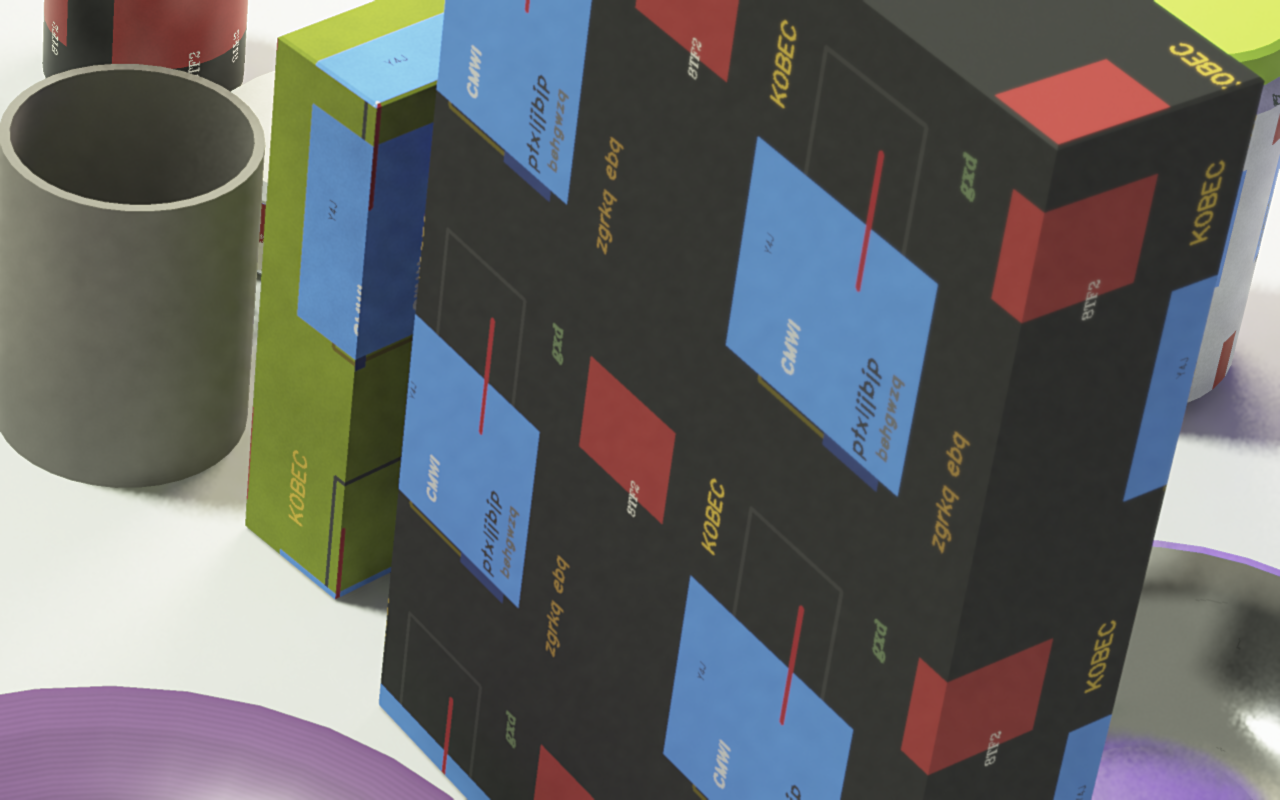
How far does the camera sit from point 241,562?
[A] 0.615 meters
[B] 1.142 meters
B
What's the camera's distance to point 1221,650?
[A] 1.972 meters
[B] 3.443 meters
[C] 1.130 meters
C
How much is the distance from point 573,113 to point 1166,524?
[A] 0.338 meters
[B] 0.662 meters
A
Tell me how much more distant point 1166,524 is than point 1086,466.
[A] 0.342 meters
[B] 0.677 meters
A
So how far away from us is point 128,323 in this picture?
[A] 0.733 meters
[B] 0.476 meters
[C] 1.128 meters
C
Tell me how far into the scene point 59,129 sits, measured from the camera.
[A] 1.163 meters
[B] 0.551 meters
A
